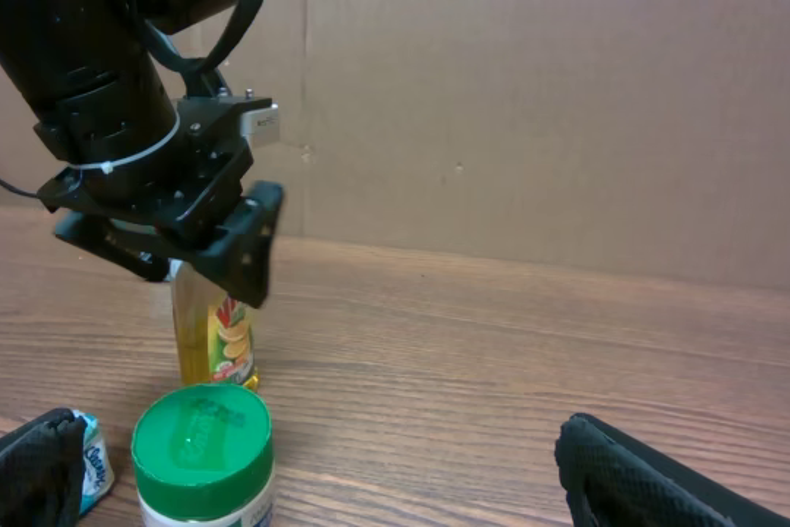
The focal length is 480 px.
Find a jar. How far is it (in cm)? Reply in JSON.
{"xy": [201, 439], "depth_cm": 21.6}
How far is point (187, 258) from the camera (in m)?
0.23
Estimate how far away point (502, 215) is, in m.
0.59
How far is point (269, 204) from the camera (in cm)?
25.6
